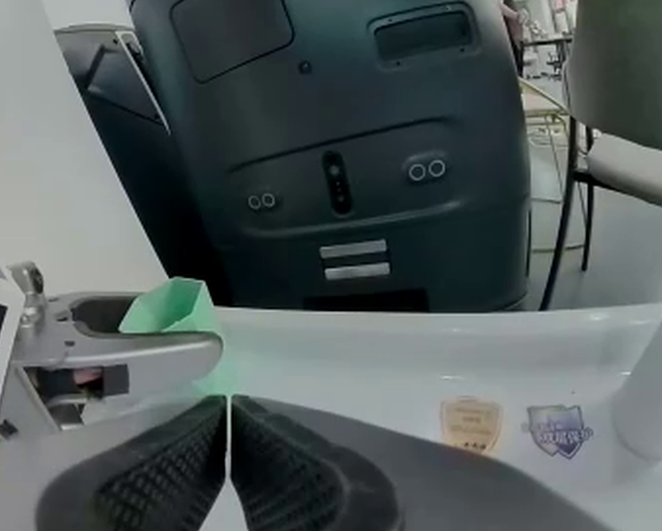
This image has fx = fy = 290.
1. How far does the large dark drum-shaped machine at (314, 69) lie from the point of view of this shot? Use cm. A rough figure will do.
32
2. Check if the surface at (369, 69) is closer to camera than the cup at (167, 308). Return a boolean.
false
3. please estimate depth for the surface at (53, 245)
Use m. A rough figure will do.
0.19
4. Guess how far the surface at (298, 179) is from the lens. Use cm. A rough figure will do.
40
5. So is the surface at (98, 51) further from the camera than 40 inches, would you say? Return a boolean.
false
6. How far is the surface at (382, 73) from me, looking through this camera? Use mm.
320
